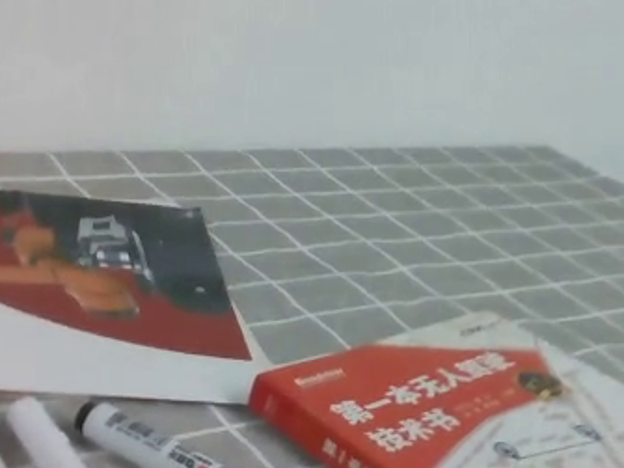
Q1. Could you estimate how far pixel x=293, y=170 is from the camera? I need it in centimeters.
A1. 83.5 centimeters

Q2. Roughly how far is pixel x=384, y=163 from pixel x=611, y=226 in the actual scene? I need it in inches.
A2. 7.3 inches

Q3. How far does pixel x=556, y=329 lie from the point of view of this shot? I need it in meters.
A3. 0.662 meters

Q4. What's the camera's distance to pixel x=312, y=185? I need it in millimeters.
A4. 812 millimeters

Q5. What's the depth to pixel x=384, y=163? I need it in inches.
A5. 35.4 inches

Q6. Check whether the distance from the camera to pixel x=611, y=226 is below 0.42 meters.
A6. No

